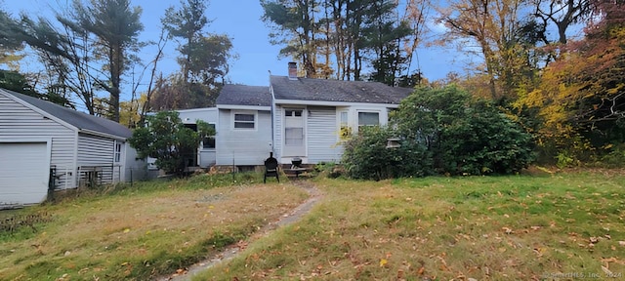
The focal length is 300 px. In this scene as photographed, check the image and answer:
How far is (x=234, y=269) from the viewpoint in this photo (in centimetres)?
353

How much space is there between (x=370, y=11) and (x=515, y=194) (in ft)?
68.4

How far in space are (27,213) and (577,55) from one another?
18576mm

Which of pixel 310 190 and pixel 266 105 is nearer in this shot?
pixel 310 190

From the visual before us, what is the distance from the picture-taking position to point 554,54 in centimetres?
1362

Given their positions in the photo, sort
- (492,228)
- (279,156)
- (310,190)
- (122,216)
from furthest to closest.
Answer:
(279,156), (310,190), (122,216), (492,228)

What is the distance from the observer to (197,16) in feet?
88.5

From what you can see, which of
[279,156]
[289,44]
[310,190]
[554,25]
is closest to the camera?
[310,190]

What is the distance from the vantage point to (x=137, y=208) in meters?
7.30

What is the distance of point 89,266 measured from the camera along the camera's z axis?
3709mm

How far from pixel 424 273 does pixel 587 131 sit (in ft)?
48.4

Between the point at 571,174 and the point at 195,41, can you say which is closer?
the point at 571,174

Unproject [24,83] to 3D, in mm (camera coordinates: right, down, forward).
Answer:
(-18775, -3729, 19359)

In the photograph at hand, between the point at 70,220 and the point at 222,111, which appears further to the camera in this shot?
the point at 222,111

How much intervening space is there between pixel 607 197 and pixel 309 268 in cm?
671

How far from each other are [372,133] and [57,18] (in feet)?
78.7

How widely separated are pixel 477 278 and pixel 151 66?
29379 millimetres

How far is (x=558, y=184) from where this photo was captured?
306 inches

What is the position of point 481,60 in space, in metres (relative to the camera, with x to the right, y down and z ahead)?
(9.98, -4.69, 17.47)

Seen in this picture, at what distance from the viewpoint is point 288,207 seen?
22.5 ft

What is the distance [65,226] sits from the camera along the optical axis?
583 cm

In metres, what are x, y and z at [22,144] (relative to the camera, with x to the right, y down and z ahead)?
(-9.79, 0.15, 10.02)

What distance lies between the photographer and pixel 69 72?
22547mm
